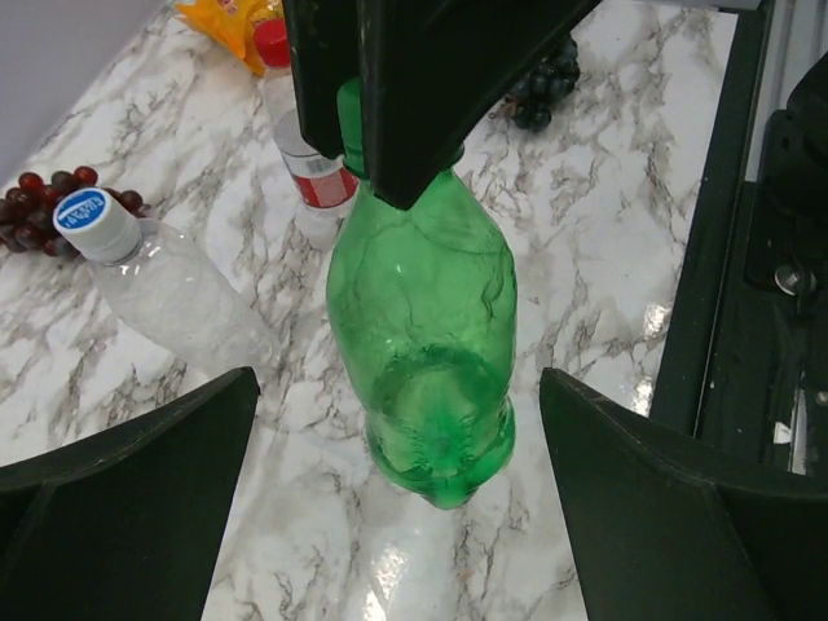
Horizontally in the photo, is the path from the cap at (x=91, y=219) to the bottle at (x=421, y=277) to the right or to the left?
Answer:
Right.
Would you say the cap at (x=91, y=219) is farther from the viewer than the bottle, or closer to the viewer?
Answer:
Farther.
